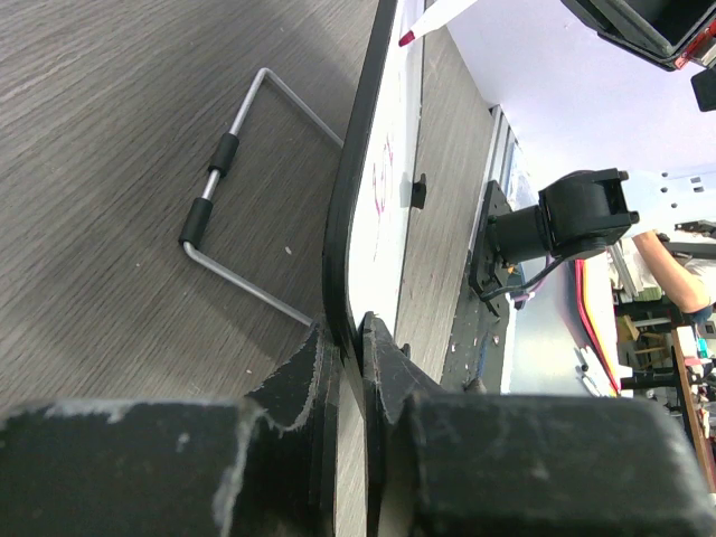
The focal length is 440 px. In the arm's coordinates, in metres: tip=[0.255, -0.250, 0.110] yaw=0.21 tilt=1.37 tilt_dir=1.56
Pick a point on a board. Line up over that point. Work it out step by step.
Board: pixel (356, 271)
Going straight down, the gripper lands at: (197, 361)
Error right in the picture ≈ -0.021 m (as if seen from straight overhead; perspective puts the point's pixel right of the landing spot)
Error up in the picture ≈ 0.007 m
Picture right, in the arm's axes = (cos(yaw), sin(yaw)) = (cos(0.21), sin(0.21)) = (0.978, 0.208)
Picture up, in the arm's axes = (-sin(yaw), cos(yaw)) = (-0.208, 0.978)
Move = error right × picture right + error up × picture up = -0.021 × (0.978, 0.208) + 0.007 × (-0.208, 0.978) = (-0.022, 0.002) m
Goal = tip + move = (0.255, -0.250) + (-0.022, 0.002) = (0.233, -0.248) m
Length of the move = √((-0.022)² + 0.002²) = 0.022 m
Lined up before moving (within 0.02 m)? 0.022 ≥ 0.02, so no
